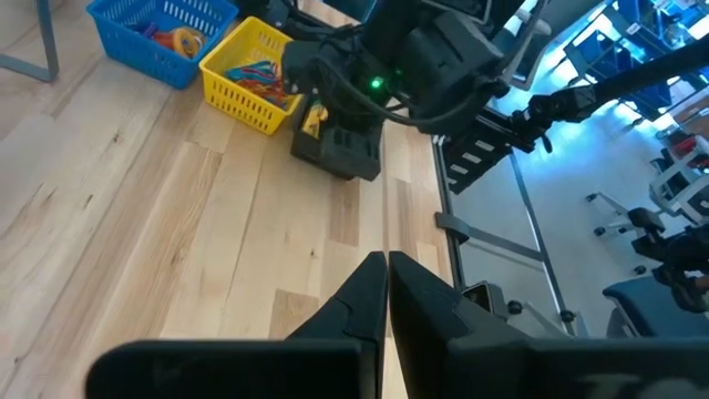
Compared with the spot at (x=605, y=319), the spot at (x=630, y=159) is farther from the lens by 6.3 feet.
When the spot at (x=177, y=128) and the spot at (x=171, y=248) are compared by camera distance, the farther is the spot at (x=177, y=128).
From the look of it, the spot at (x=582, y=317) is 6.5 feet from the camera.
From the look of it, the spot at (x=493, y=213) is 7.2 feet from the camera.
The spot at (x=561, y=29) appears at a camera distance of 6.7 feet.
The distance from the spot at (x=582, y=317) to the spot at (x=561, y=29) is 5.4 feet.
The segment joining the spot at (x=493, y=213) and the spot at (x=605, y=319) has a length of 3.0 feet.
